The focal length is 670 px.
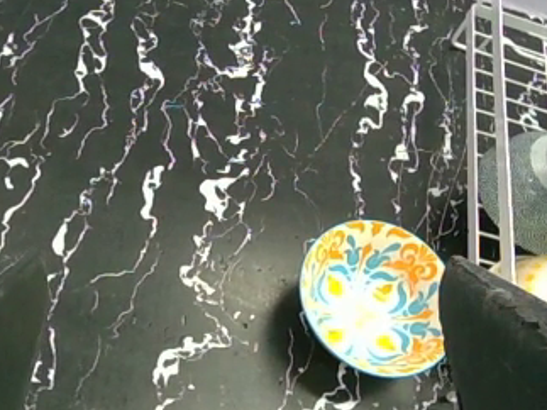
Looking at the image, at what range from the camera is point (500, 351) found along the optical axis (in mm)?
118

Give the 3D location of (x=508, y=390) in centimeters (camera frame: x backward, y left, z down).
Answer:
(-11.5, -4.0, 3.1)

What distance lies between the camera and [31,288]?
0.448ft

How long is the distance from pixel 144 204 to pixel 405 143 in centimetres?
25.7

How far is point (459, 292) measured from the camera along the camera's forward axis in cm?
13.9

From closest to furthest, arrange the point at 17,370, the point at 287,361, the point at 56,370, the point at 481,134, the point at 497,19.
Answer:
the point at 17,370 → the point at 56,370 → the point at 287,361 → the point at 497,19 → the point at 481,134

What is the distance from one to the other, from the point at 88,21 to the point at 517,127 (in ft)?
1.435

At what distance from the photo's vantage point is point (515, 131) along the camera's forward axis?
2.222 ft

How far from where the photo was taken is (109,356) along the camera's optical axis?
466mm

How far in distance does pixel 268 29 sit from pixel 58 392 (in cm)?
40.0

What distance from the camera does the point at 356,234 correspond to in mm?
513

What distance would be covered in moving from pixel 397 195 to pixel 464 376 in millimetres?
472

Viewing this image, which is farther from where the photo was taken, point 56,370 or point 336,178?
point 336,178

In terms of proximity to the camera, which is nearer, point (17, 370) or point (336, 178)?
point (17, 370)

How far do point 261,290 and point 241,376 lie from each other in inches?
2.77

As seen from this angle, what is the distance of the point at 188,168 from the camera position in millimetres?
561

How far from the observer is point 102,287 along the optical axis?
1.606 feet

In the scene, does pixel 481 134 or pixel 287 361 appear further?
pixel 481 134

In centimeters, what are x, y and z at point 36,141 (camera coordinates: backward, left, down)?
(-53.7, 19.5, -5.2)

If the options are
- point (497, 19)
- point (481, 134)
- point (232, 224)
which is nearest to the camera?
point (232, 224)

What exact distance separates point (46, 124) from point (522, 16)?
55.5cm

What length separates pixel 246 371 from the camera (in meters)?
0.486

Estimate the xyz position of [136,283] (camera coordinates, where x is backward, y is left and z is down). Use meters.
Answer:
(-0.498, 0.103, 0.059)
